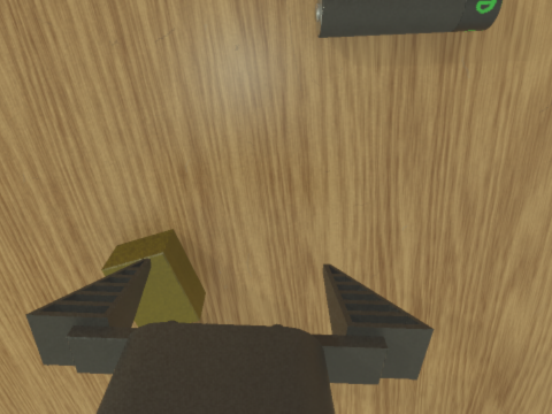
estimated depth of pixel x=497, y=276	221 millimetres
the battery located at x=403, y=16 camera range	141 millimetres
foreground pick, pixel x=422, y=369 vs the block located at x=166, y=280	the block located at x=166, y=280
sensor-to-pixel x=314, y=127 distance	177 millimetres
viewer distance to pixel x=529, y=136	183 millimetres
